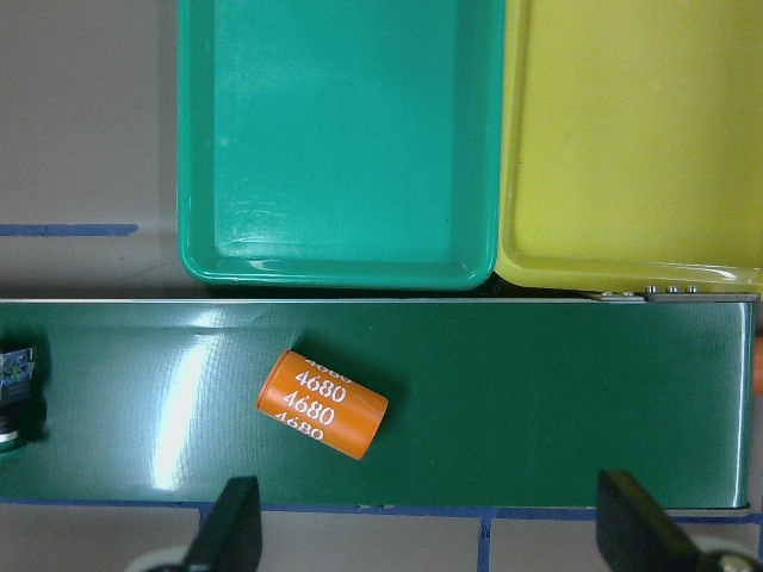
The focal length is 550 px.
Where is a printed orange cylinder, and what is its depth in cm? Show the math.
Location: (311, 398)
Opposite edges: (268, 377), (376, 431)
Size in the image = sqrt((376 - 268)**2 + (431 - 377)**2) = 121 px
True size ~ 8.2 cm
Distance = focal length * true size / size in the image = 550 * 8.2 / 121 = 37.3 cm
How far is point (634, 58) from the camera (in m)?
0.439
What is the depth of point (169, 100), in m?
0.457
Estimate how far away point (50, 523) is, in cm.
48.8
